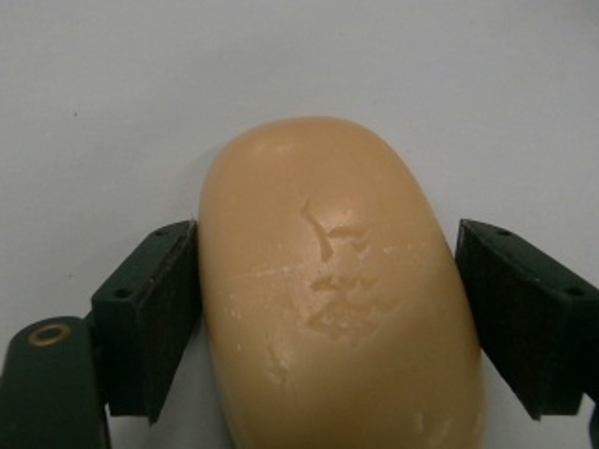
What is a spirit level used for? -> It is used to check whether a surface is perfectly horizontal or vertical.
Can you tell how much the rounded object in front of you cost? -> No, I can't tell its price from the photo.
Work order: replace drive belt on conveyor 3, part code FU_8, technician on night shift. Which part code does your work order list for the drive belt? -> FU_8
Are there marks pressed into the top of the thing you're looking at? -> Yes, there are marks pressed into its surface.
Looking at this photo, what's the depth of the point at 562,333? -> Approximately 6.6 cm.
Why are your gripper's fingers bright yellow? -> They aren't yellow; they're dark, nearly black.
